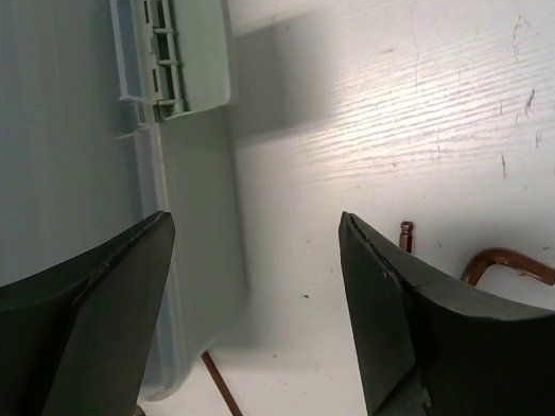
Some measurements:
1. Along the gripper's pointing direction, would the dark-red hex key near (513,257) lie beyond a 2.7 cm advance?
Yes
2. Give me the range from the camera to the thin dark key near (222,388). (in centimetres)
Approx. 36.6 cm
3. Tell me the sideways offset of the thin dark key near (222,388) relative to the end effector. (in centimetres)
Left by 3.9 cm
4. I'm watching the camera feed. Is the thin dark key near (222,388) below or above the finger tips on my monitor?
Below
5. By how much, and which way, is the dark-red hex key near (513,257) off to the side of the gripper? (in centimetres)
Right by 15.9 cm
